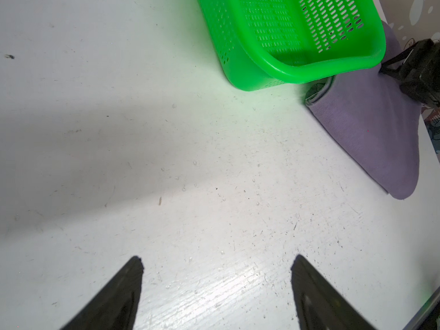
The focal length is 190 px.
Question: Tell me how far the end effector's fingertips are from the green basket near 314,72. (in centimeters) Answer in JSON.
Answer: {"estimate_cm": 19.7}

